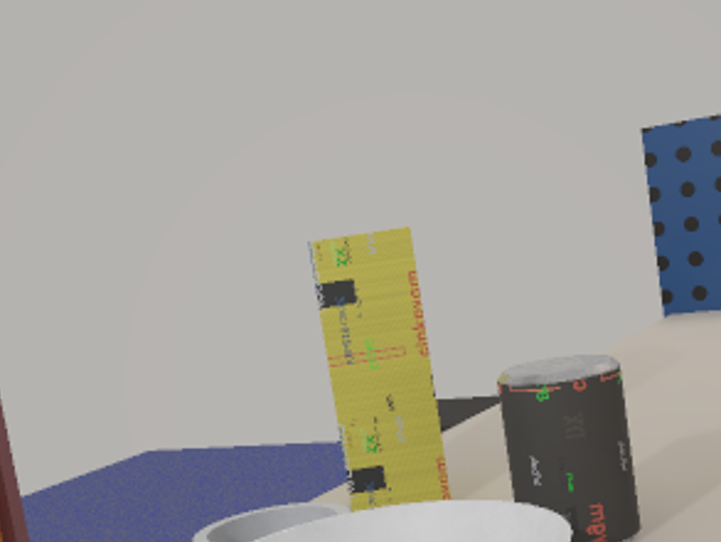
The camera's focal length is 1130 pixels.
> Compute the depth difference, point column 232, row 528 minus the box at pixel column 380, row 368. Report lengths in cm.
-13.2cm
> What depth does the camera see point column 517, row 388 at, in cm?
64.9cm
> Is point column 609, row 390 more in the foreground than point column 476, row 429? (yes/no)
yes
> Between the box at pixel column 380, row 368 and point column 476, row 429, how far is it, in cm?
31.4cm
